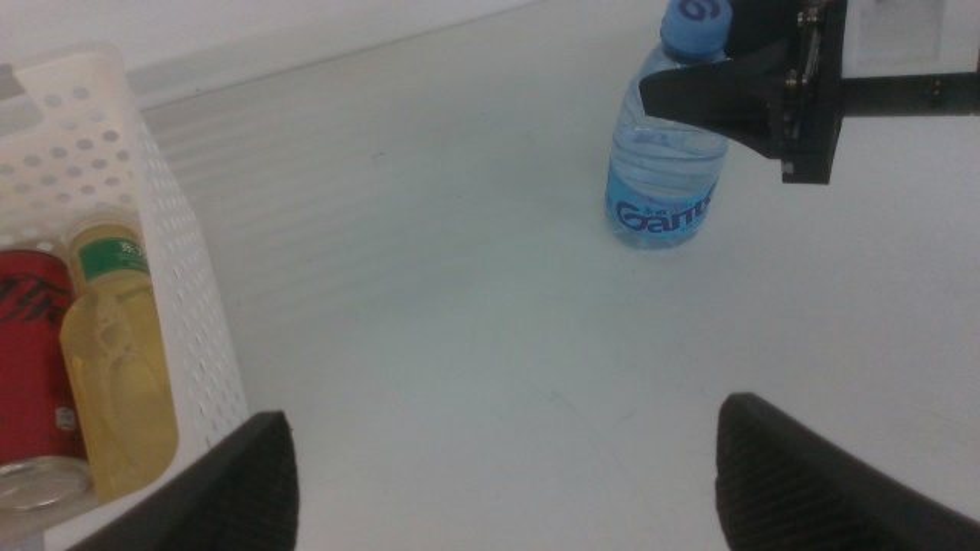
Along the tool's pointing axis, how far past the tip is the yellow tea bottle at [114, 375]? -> 19.8 cm
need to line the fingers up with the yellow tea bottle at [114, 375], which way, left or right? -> Left
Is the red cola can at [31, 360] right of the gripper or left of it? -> Left
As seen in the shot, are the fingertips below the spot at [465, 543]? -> No
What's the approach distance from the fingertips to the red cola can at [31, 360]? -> 20.6 cm
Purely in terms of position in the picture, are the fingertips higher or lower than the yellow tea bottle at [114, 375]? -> Lower
